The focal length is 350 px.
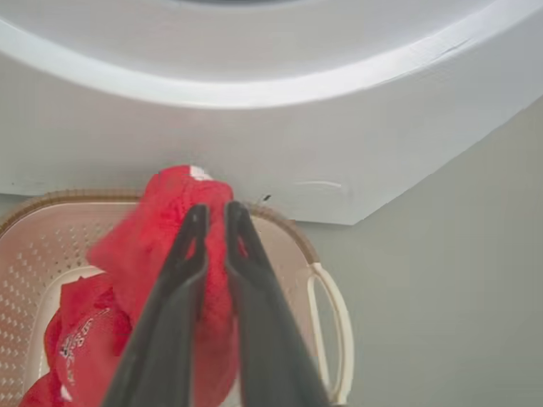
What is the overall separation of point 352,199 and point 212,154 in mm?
207

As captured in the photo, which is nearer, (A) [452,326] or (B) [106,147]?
(B) [106,147]

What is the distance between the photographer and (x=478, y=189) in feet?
2.44

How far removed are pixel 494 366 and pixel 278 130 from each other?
19.87 inches

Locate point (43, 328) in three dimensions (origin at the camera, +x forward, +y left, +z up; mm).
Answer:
(360, 250, -139)

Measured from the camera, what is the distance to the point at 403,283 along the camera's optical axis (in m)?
0.58

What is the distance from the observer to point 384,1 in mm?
245

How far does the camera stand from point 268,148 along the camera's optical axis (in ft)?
1.15

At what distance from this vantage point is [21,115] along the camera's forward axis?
274 mm

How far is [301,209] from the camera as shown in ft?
1.59

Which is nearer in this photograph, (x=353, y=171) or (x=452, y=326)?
(x=353, y=171)

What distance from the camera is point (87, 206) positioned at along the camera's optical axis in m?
0.32

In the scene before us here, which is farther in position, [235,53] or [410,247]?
[410,247]

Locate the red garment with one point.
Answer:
(170, 231)

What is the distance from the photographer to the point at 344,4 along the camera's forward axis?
0.804 feet

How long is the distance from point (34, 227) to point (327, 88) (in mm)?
290

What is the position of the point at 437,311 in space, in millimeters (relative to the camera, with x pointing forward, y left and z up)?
(574, -250, -164)

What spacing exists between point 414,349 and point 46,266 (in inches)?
19.53
